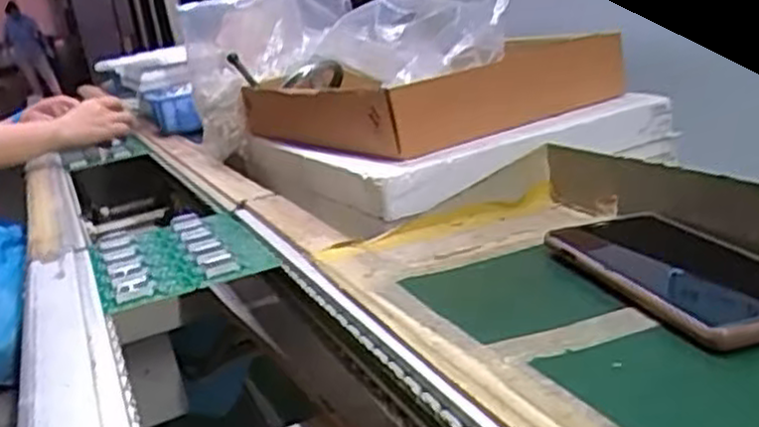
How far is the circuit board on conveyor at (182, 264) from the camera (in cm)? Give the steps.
Edge pixels: (97, 289), (265, 244)
Physical size ≈ 14.6 cm
Size in the image = √((265 − 97)² + (289 − 244)²) = 174 px
Focal length ≈ 770 px
Distance = focal length × physical size / size in the image = 770 × 14.6 / 174 = 64.6 cm
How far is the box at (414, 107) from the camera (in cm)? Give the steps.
Edge pixels: (247, 129), (623, 60)
Physical size ≈ 39.8 cm
Size in the image = √((623 − 247)² + (129 − 60)²) = 382 px
Distance = focal length × physical size / size in the image = 770 × 39.8 / 382 = 80.2 cm
